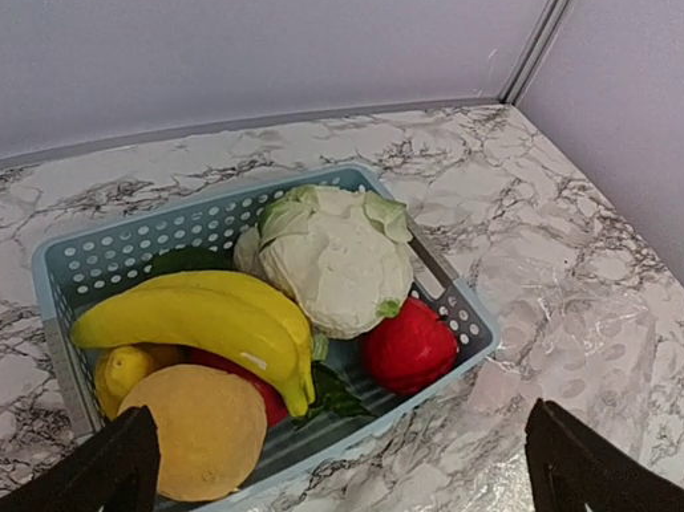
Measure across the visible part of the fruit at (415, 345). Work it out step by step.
Actual size ≈ 6.5 cm
Edges: (376, 379), (442, 322)
Apparent size = √((442 - 376)² + (379 - 322)²) = 87 px
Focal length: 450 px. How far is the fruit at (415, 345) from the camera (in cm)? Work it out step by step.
Distance from the camera = focal length × actual size / apparent size = 450 × 6.5 / 87 = 33.6 cm
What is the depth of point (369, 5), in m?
0.55
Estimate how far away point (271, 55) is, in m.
0.54
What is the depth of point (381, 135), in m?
0.61
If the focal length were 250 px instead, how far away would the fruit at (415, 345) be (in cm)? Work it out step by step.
Distance from the camera = focal length × actual size / apparent size = 250 × 6.5 / 87 = 18.7 cm
